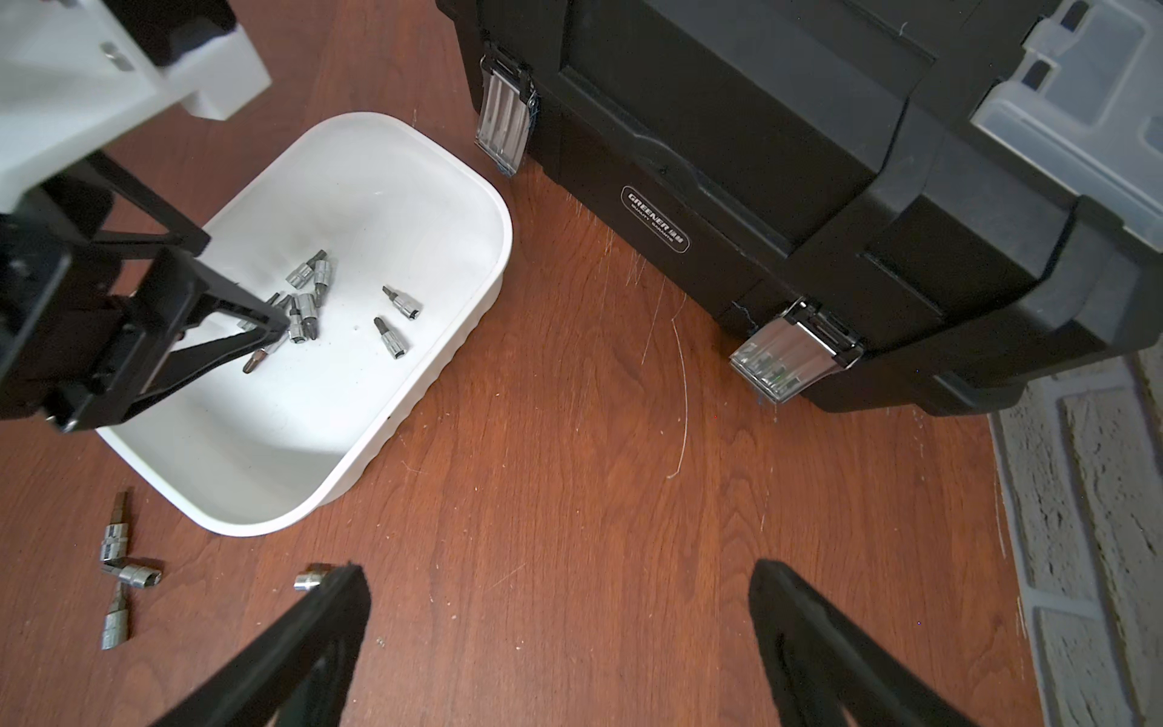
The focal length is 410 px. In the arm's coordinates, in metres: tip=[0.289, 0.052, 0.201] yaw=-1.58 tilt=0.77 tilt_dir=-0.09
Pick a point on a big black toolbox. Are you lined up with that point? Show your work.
Big black toolbox: pixel (769, 140)
Where the gripper would land if lowered vertically: (542, 527)
Error right in the picture: about 0.096 m
Error up in the picture: about 0.164 m
Picture right, in the arm's axes = (cos(yaw), sin(yaw)) = (cos(-1.58), sin(-1.58)) = (-0.009, -1.000)
Picture up, in the arm's axes = (-sin(yaw), cos(yaw)) = (1.000, -0.009)
Move = error right * picture right + error up * picture up = 0.096 * (-0.009, -1.000) + 0.164 * (1.000, -0.009) = (0.163, -0.097) m
Target = tip + move = (0.289, 0.052) + (0.163, -0.097) = (0.452, -0.045) m
Distance to move = sqrt(0.163^2 + (-0.097)^2) = 0.190 m
Lined up (within 0.02 m)? 0.190 >= 0.02, so no
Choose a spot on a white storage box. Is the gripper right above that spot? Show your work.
White storage box: pixel (252, 448)
Where the gripper would land if lowered vertically: (542, 527)
Error right in the picture: about -0.197 m
Error up in the picture: about 0.047 m
Picture right, in the arm's axes = (cos(yaw), sin(yaw)) = (cos(-1.58), sin(-1.58)) = (-0.009, -1.000)
Picture up, in the arm's axes = (-sin(yaw), cos(yaw)) = (1.000, -0.009)
Move = error right * picture right + error up * picture up = -0.197 * (-0.009, -1.000) + 0.047 * (1.000, -0.009) = (0.049, 0.197) m
Target = tip + move = (0.289, 0.052) + (0.049, 0.197) = (0.338, 0.249) m
Distance to move = sqrt(0.049^2 + 0.197^2) = 0.203 m
Lined up (within 0.02 m)? 0.203 >= 0.02, so no
